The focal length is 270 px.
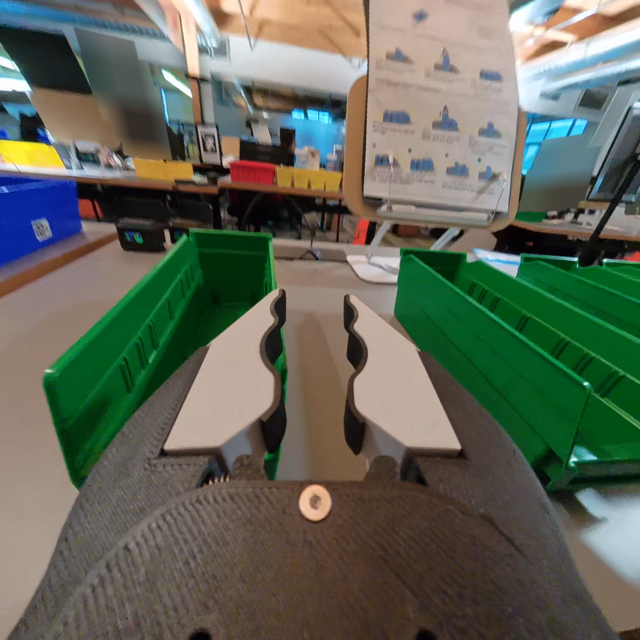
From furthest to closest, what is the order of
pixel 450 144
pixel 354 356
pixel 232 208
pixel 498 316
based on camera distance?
pixel 232 208 → pixel 450 144 → pixel 498 316 → pixel 354 356

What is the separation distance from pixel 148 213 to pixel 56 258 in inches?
7.11

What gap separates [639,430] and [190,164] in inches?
85.73

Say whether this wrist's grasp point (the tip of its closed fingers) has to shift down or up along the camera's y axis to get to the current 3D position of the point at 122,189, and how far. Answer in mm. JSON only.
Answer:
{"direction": "up", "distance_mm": 772}

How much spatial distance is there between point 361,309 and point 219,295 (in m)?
0.313

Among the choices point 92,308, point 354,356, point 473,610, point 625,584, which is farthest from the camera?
point 92,308

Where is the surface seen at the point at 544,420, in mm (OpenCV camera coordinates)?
(145, 65, 173)

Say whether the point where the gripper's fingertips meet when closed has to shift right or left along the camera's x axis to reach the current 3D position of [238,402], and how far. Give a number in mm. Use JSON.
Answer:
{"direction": "left", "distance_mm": 22}

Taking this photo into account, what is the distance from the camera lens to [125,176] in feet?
5.273

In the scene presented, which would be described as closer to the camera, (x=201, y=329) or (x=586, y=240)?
(x=201, y=329)

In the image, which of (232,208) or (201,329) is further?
(232,208)

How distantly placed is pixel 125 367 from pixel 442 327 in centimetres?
27.5

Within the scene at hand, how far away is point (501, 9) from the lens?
51.2 centimetres

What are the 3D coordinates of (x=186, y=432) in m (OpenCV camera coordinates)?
(-0.033, 0.028, 0.066)

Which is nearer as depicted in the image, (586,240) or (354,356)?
(354,356)

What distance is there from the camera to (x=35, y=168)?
1.527 meters

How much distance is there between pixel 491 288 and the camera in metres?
0.337

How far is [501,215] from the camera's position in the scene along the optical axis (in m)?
0.506

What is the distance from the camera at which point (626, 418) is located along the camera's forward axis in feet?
0.661

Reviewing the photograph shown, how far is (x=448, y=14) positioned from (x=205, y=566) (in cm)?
78.3

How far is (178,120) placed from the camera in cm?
479.9

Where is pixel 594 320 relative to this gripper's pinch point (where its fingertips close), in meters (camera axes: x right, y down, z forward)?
(0.235, 0.015, 0.077)

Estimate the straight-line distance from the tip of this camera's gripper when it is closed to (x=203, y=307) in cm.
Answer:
26.6

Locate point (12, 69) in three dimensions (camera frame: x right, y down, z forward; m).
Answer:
(-5.542, -4.514, 4.839)

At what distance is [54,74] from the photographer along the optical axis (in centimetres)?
126.8

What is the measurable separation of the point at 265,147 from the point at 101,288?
2.431 metres

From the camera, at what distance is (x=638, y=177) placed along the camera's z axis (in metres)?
1.091
